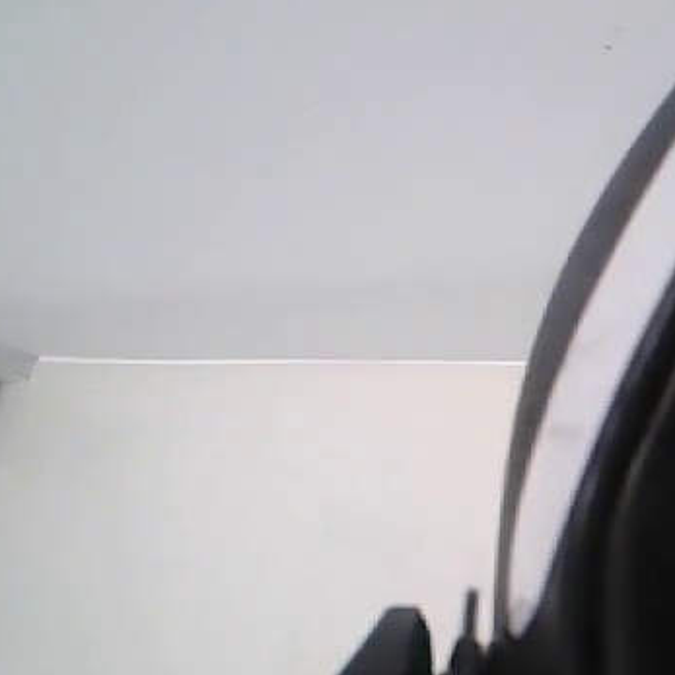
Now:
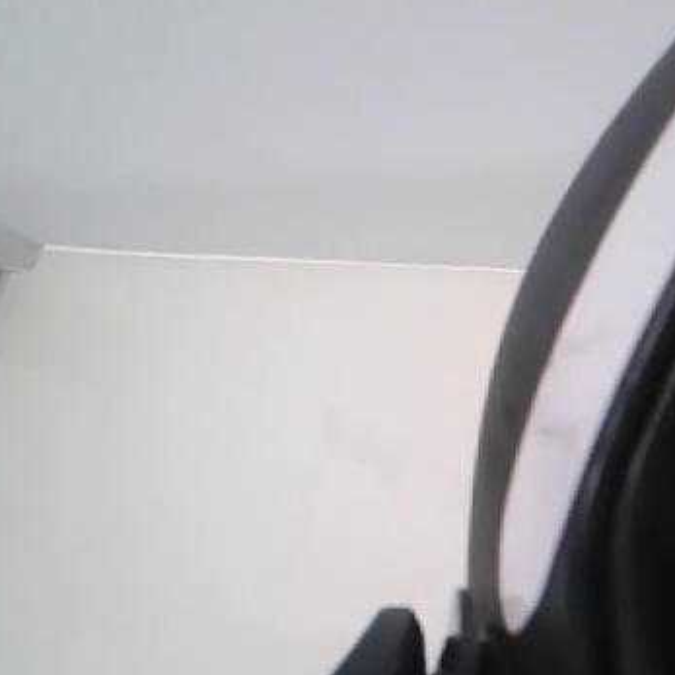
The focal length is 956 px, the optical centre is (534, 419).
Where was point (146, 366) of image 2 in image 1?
[139, 472]
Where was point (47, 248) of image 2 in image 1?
[42, 359]
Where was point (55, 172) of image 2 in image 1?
[44, 289]
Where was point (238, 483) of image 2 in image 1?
[229, 588]
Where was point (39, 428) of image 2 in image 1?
[36, 539]
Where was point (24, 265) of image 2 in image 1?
[22, 375]
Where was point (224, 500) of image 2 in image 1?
[216, 607]
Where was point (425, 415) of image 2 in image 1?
[411, 512]
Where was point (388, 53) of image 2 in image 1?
[349, 171]
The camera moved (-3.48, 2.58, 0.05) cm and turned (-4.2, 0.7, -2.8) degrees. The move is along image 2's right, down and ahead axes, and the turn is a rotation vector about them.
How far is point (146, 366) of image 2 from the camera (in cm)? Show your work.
Match in image 1: (139, 472)
Lens distortion: small
Without the rotation = (139, 472) rotated by (4.2, -0.7, 2.8) degrees = (125, 382)
Disparity in x = 125 - 146 = -21 px
Pixels from centre = 125 - 534 = -409 px
Depth = (focal length * move right - pixels from centre * move ahead) / disparity = (956 * (-3.48) - (-409) * 0.05) / (-21) = (-3326.88 - (-20.45)) / (-21) = -3306.43 / (-21) = 157.4 cm
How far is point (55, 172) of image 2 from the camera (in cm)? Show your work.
Match in image 1: (44, 289)
Lens distortion: small
Without the rotation = (44, 289) rotated by (4.2, -0.7, 2.8) degrees = (31, 191)
Disparity in x = 31 - 55 = -24 px
Pixels from centre = 31 - 534 = -503 px
Depth = (focal length * move right - pixels from centre * move ahead) / disparity = (956 * (-3.48) - (-503) * 0.05) / (-24) = (-3326.88 - (-25.15)) / (-24) = -3301.73 / (-24) = 137.6 cm
